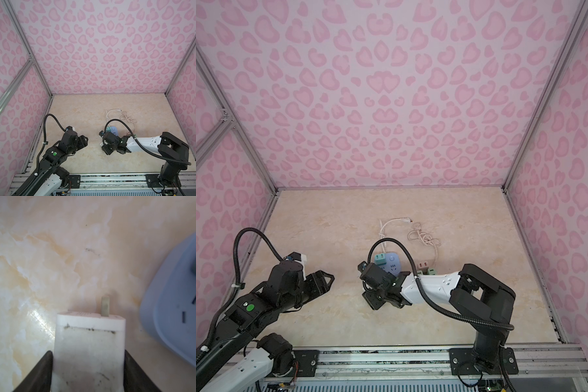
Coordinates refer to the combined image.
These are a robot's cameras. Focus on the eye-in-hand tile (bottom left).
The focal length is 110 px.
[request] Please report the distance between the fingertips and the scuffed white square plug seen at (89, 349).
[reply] roughly 2.3 cm
